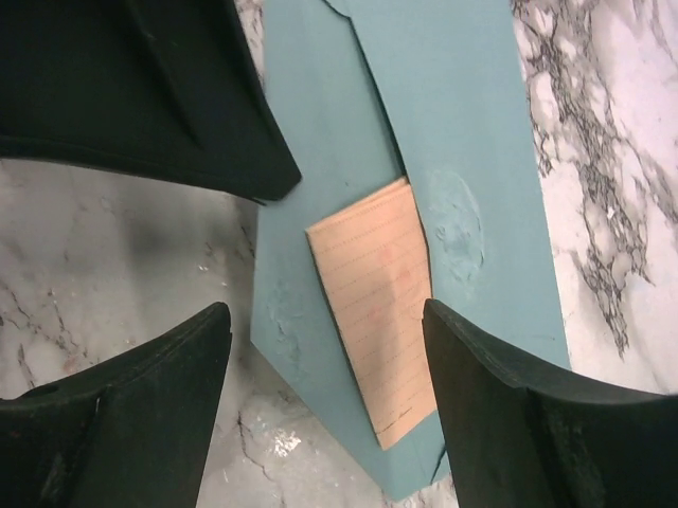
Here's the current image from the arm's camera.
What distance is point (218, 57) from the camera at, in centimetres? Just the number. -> 10.6
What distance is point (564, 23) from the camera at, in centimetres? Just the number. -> 27.4
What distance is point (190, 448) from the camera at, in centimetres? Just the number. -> 10.8
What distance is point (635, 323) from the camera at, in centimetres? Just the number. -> 26.2
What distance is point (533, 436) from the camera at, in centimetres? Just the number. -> 6.3
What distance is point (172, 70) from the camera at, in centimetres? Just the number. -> 9.8
